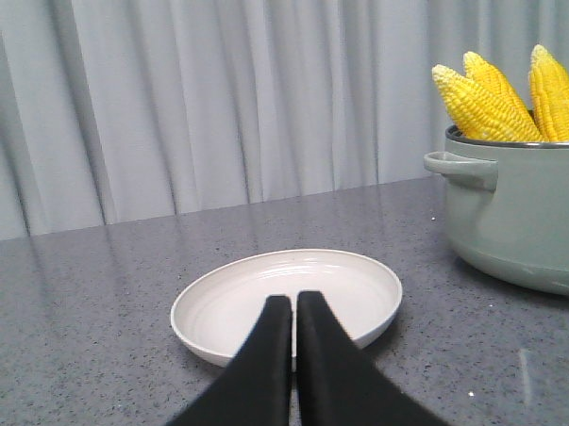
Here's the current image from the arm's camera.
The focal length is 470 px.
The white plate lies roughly 31.8 cm from the fingertips.
